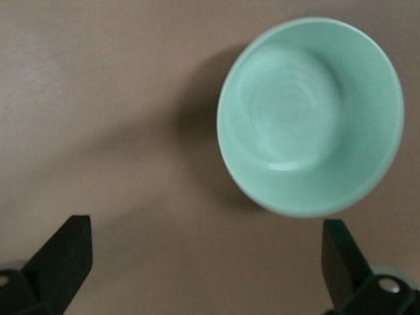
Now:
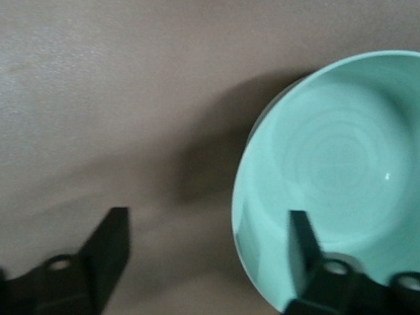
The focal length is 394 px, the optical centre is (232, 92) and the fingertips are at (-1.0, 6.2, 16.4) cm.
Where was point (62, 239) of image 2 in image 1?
[105, 180]
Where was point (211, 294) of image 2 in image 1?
[209, 213]
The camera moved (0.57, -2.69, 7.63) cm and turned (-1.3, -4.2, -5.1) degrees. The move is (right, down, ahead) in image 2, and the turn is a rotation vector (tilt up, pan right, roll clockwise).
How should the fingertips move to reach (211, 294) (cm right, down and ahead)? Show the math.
Match in image 1: (209, 213)
Lens distortion: small
Corrected for the turn = (209, 213) rotated by (1.3, 4.2, 5.1) degrees = (228, 202)
Parallax in y = 202 − 294 = -92 px
Pixels from centre = 202 − 92 = 110 px
Depth = (focal length × move down − pixels from centre × move ahead) / parallax = (394 × (-2.69) − 110 × 7.63) / (-92) = (-1059.86 − 839.3) / (-92) = -1899.16 / (-92) = 20.6 cm
Right of the camera = (x − centre x) × depth / focal length = (211 − 232) × 20.6 / 394 = -1.1 cm
Down from the camera = (y − centre y) × depth / focal length = (294 − 92) × 20.6 / 394 = 10.6 cm
Offset = (right, down, depth) − fingertips = (-1.1, 10.6, 20.6) − (-1.0, 6.2, 16.4) = (-0.1, 4.4, 4.2) cm
Would closing now pinch that exact spot? no
